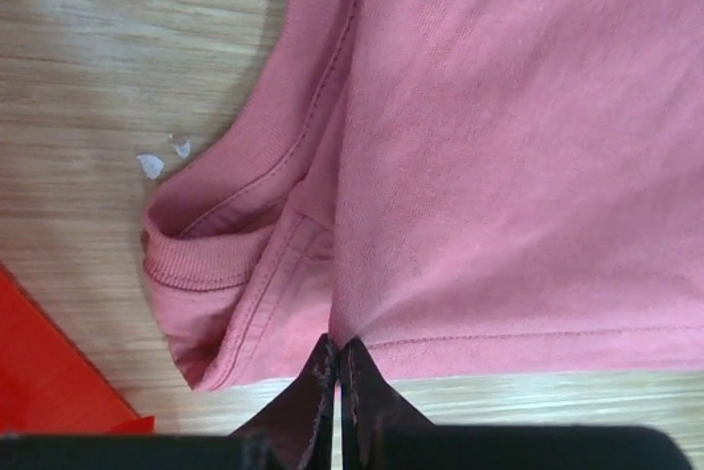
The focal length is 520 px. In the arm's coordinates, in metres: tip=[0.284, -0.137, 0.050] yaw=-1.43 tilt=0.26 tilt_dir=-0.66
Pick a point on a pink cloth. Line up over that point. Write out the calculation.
Pink cloth: pixel (498, 167)
Where the gripper would land: (326, 286)
Error right in the image ~ 0.049 m
Error up in the image ~ 0.041 m
Image right, in the arm's axes = (cos(yaw), sin(yaw)) = (cos(-1.43), sin(-1.43)) = (0.140, -0.990)
Image up, in the arm's axes = (-sin(yaw), cos(yaw)) = (0.990, 0.140)
Move = error right * image right + error up * image up = 0.049 * (0.140, -0.990) + 0.041 * (0.990, 0.140) = (0.047, -0.043) m
Target = tip + move = (0.284, -0.137) + (0.047, -0.043) = (0.331, -0.180) m
Distance to move = sqrt(0.047**2 + (-0.043)**2) = 0.064 m
Lined up to begin with (within 0.02 m)? 0.064 >= 0.02, so no
